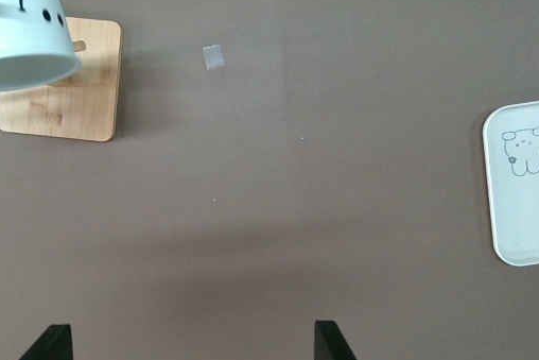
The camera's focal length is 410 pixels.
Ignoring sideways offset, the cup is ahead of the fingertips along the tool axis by 10.8 centimetres.
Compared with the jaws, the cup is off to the left.
